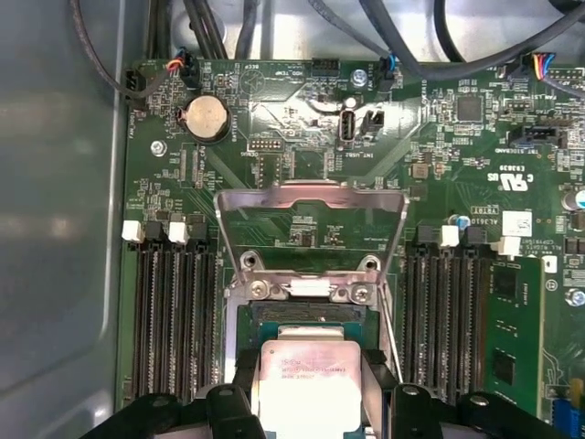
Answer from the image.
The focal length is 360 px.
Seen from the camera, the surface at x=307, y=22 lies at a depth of 18.7 cm.
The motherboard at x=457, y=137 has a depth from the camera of 16.7 cm.
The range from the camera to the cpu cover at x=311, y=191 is 17.0 cm.
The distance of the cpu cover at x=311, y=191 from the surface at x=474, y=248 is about 7.5 cm.
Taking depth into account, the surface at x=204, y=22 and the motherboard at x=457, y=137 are 13.9 cm apart.
